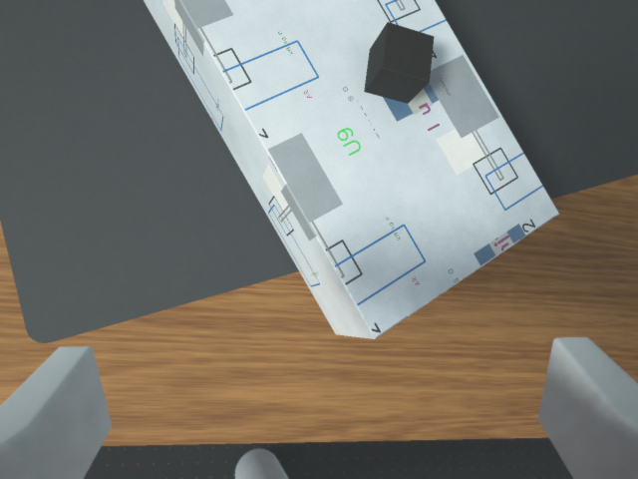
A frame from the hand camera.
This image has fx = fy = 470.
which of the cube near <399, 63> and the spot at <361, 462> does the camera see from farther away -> The spot at <361, 462>
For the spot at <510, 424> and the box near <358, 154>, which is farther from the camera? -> The spot at <510, 424>
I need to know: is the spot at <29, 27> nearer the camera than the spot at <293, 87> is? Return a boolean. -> False
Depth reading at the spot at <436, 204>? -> 26.3 centimetres
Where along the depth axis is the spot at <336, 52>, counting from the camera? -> 26.2 centimetres
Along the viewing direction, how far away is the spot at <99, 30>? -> 30.2 centimetres
